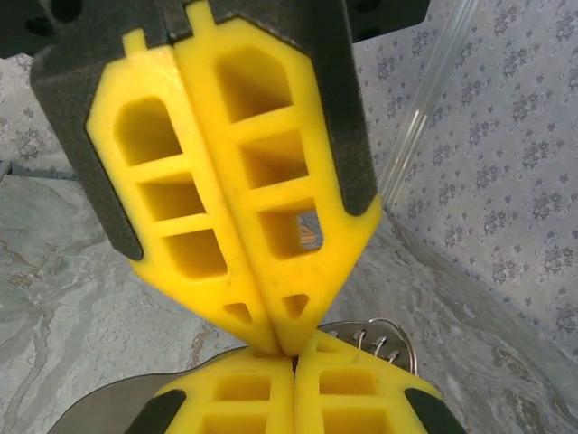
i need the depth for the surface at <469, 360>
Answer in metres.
0.415 metres.

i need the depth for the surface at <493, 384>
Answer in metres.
Close to 0.388 metres.

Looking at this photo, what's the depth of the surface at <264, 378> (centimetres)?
Approximately 7.0 centimetres.

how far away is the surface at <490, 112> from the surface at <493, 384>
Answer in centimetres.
approx 48.9 centimetres

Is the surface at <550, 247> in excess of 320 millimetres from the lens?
yes

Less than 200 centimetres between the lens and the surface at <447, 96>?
yes

